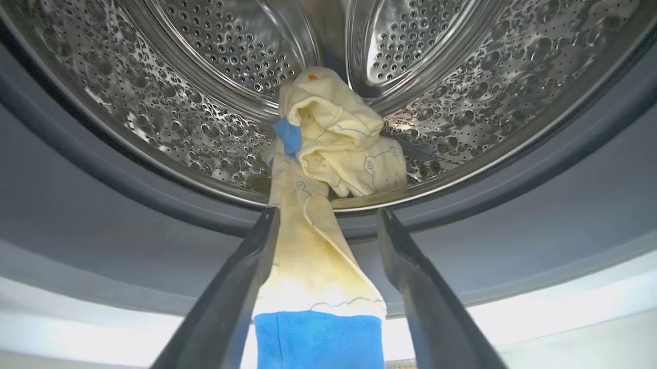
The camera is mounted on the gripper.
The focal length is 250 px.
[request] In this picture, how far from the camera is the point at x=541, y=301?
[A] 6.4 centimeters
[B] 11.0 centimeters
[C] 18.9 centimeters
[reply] C
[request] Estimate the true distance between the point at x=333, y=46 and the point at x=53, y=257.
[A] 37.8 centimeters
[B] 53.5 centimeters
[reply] A
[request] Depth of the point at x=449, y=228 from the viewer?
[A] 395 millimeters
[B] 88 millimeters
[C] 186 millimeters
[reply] C
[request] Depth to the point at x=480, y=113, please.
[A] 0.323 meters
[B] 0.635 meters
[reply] A
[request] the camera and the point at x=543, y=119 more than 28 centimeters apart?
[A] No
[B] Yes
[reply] A
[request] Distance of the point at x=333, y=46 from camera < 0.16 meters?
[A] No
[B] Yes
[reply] A
